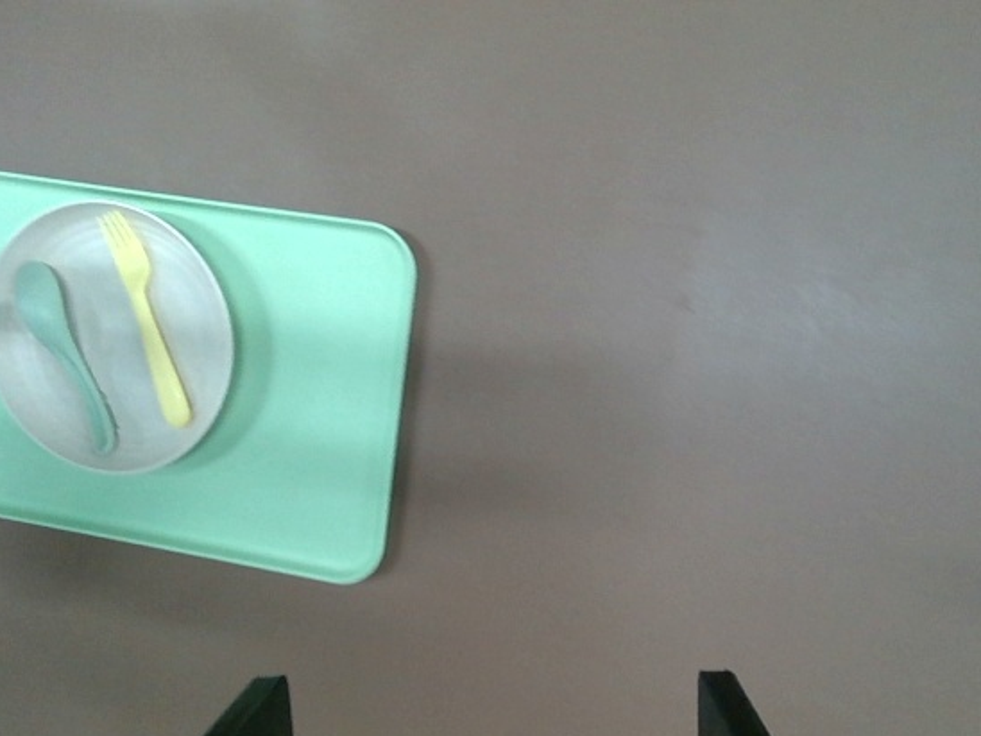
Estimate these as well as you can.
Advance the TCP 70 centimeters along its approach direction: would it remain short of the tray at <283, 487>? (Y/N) N.
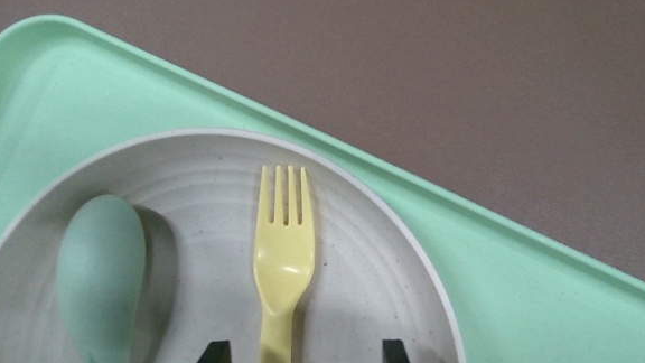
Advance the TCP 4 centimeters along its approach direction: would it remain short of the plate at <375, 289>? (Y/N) N.
